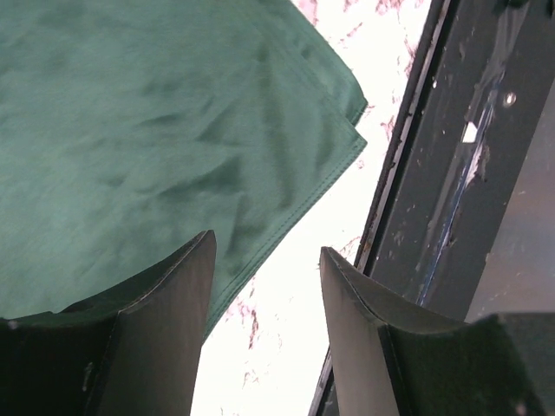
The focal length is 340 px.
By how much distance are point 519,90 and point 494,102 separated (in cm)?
2.8

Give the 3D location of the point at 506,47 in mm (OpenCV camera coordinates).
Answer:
(178, -130, 264)

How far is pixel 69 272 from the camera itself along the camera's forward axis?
187mm

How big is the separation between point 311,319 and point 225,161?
0.136 metres

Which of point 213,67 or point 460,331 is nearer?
point 460,331

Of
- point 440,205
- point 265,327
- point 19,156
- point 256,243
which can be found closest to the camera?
point 19,156

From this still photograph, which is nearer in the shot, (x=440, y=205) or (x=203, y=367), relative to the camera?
(x=203, y=367)

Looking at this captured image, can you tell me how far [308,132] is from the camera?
8.63 inches

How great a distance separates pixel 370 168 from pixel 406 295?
118 mm

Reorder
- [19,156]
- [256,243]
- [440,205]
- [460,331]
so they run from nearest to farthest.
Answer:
[460,331] < [19,156] < [256,243] < [440,205]

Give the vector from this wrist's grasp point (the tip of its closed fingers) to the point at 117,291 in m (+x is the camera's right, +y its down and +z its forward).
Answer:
(-0.039, 0.004, -0.055)

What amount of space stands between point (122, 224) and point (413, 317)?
0.549ft

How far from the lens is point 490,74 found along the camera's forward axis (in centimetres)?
26.5

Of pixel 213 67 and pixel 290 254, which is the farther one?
pixel 290 254

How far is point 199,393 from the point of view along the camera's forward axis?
23.6 cm

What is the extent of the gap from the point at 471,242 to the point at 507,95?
12.5cm

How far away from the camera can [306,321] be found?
0.840 feet

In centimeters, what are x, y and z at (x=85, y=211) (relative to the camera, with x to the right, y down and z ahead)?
(-10.5, -0.1, 18.2)

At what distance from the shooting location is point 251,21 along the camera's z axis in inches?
7.53

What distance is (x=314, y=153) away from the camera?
225mm

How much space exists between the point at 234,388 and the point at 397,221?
176 mm

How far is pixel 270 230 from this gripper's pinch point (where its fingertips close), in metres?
0.077

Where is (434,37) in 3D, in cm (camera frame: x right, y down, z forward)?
(11.1, -12.5, 24.1)

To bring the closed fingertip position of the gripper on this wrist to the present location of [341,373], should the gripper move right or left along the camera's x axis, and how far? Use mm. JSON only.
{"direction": "right", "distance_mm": 24}

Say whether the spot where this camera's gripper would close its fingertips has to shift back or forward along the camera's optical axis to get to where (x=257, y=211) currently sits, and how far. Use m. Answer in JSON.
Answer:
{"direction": "forward", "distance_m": 0.069}

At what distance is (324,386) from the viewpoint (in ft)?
0.913

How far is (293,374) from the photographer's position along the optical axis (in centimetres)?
26.3
